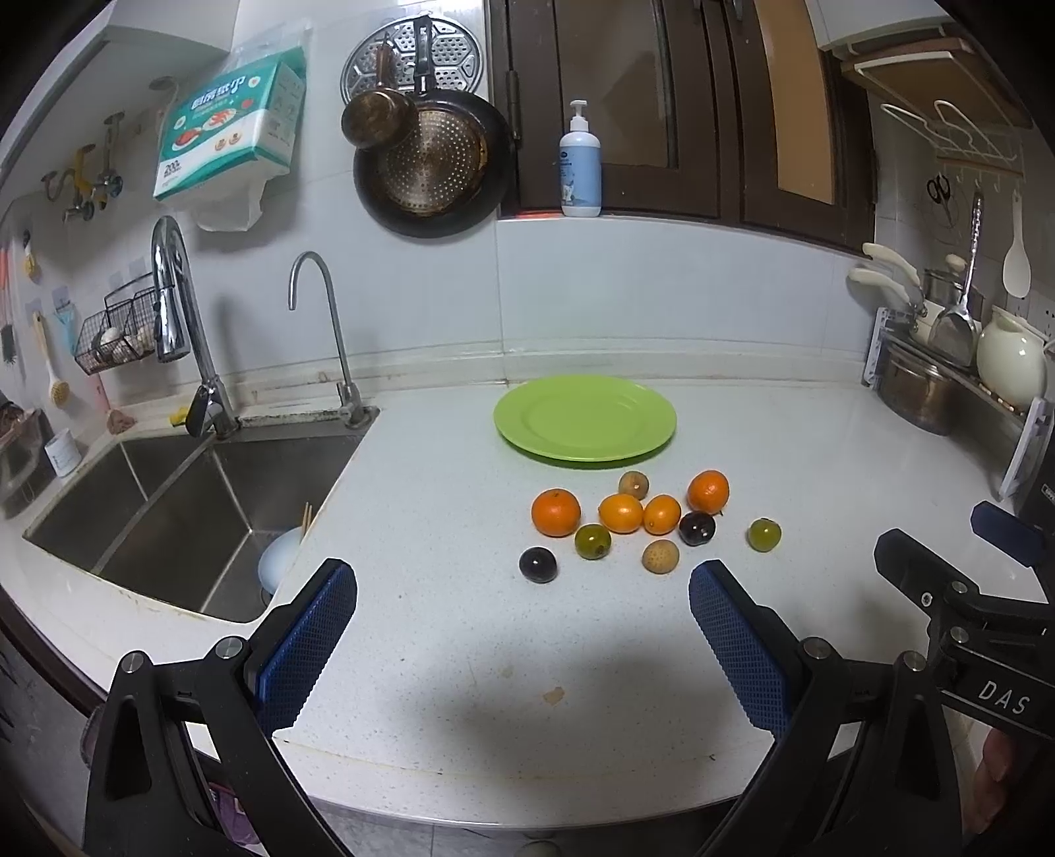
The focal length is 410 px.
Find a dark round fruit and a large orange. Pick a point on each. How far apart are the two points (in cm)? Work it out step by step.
Dark round fruit: pixel (536, 560), depth ≈ 28.4 cm
Large orange: pixel (554, 510), depth ≈ 32.1 cm
Gap in the image plane ≈ 3.5 cm
Depth gap = 32.1 − 28.4 = 3.7 cm
Total distance = √(gap in the image plane² + depth gap²) = √(3.5² + 3.7²) = 5.1 cm
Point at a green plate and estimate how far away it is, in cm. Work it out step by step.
Pixel: (566, 418)
Edges: (494, 418), (676, 418)
Size in pixels = 676 − 494 = 182 px
True size ≈ 21.8 cm
Depth = focal length × true size / size in pixels = 410 × 21.8 / 182 = 49.1 cm
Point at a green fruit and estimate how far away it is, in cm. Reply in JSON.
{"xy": [763, 534], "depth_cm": 28.7}
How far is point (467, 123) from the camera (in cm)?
39.4
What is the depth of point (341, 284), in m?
0.550
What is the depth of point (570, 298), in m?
0.569
